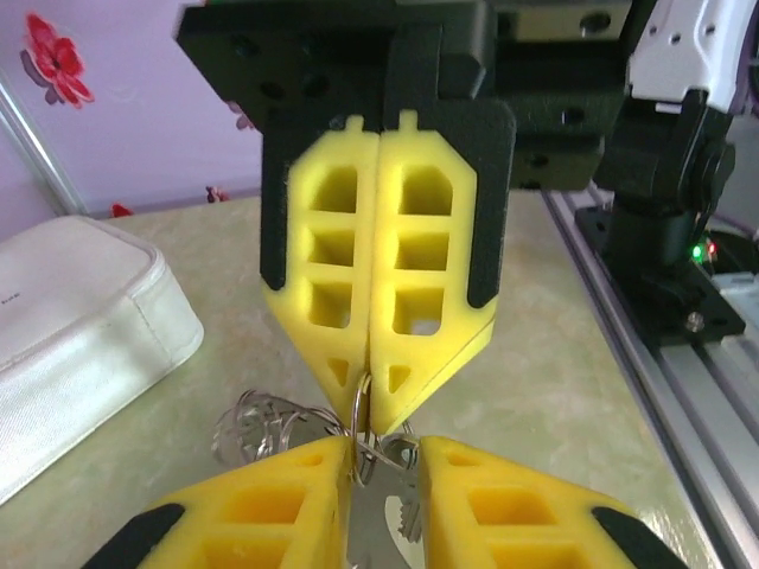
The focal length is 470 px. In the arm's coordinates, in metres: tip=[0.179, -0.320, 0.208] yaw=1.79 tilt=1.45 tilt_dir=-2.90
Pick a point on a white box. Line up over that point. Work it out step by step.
White box: at (99, 320)
Spot straight below the gripper: (384, 429)
Gap right in the image: about -0.244 m
Gap up in the image: about 0.204 m
Image right, in the arm's axes = (cos(yaw), sin(yaw)) = (cos(1.79), sin(1.79)) = (-0.217, 0.976)
Image up, in the arm's axes = (-sin(yaw), cos(yaw)) = (-0.976, -0.217)
Move = gap right * image right + gap up * image up = -0.244 * (-0.217, 0.976) + 0.204 * (-0.976, -0.217) = (-0.146, -0.282) m
New position = tip + move = (0.179, -0.320) + (-0.146, -0.282) = (0.033, -0.602) m
Length of the move = sqrt((-0.146)^2 + (-0.282)^2) = 0.318 m
Lined up before moving (within 0.02 m)? 0.318 >= 0.02, so no
